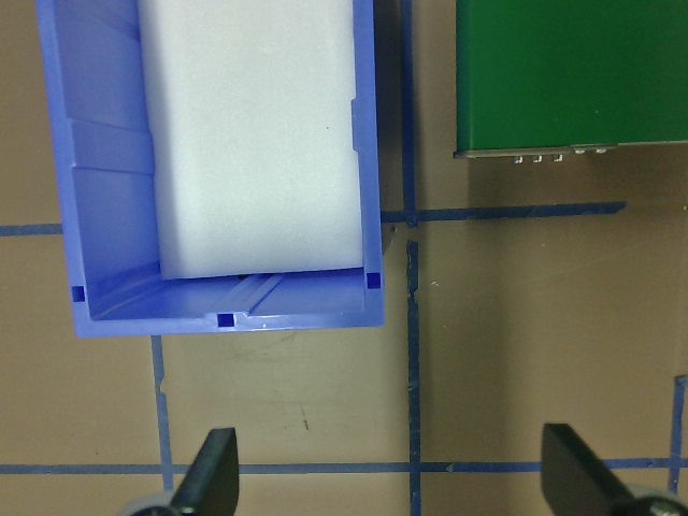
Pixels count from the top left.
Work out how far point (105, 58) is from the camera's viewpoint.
It's 0.350 m away.

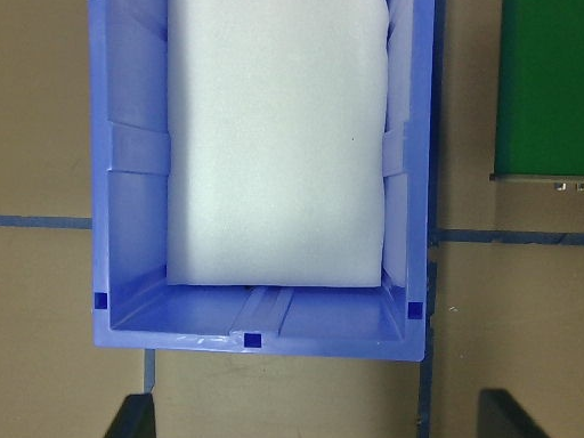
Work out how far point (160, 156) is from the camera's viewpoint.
It's 0.394 m away.

